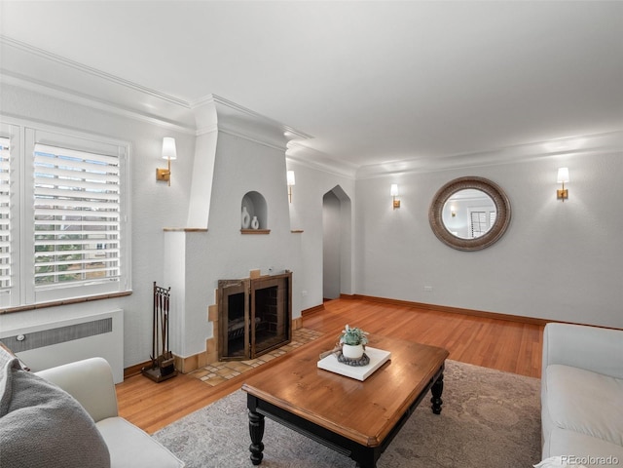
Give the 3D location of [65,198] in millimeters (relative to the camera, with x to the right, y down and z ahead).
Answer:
(-1970, -285, 2631)

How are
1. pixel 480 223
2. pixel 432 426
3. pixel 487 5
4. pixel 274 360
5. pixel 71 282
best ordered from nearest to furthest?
pixel 487 5 → pixel 432 426 → pixel 71 282 → pixel 274 360 → pixel 480 223

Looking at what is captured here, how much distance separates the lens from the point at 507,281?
193 inches

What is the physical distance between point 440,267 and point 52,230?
5133mm

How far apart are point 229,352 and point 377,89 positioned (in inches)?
115

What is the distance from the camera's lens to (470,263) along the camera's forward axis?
5207 millimetres

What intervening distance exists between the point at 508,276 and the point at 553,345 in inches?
120

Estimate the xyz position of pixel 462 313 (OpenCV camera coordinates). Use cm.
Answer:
(242, 127, 525)

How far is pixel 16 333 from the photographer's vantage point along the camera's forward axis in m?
2.29

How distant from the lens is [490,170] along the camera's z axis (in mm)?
5059

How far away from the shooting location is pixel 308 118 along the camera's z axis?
11.6 ft

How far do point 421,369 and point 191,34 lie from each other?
2.54m

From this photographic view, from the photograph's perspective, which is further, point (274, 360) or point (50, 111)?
point (274, 360)

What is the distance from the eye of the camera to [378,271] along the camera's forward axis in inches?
242

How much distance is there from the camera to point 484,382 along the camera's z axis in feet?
9.28

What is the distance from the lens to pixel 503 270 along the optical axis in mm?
4930

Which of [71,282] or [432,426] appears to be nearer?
[432,426]

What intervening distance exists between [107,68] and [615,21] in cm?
338

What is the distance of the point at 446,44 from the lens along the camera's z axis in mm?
2184

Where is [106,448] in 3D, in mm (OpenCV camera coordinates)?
(-671, 703, 1074)

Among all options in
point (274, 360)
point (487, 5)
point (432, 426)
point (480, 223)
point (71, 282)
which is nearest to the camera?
point (487, 5)

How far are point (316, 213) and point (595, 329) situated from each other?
3790mm

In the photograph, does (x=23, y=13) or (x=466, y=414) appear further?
(x=466, y=414)
